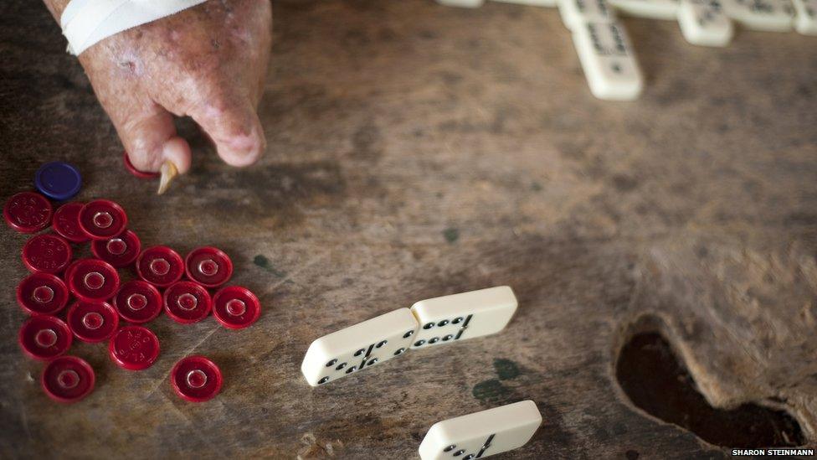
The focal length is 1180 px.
**Question:** the blurred domino in background near column 608, row 61 or the cream colored domino near column 359, row 347 nearer to camera
**Answer:** The cream colored domino

**Question:** Give the depth of point column 747, row 61 relative to the camera.
**Answer:** About 0.663 m

**Question:** Calculate the distance from the cream colored domino near column 359, row 347 to the blurred domino in background near column 608, row 61.
**Answer:** About 0.238 m

**Question:** In the actual world, point column 264, row 254 is how far from the red plastic chip near column 68, row 379?
**Answer:** About 0.102 m

**Question:** I need to know which of point column 576, row 304 and the red plastic chip near column 68, row 379 is farther from the camera.
**Answer:** Point column 576, row 304

**Question:** How far into the scene is point column 299, row 237, counting from the camera?
**Answer:** About 0.527 m

**Question:** Camera-to-point column 264, row 254 range?
**Answer:** About 0.517 m

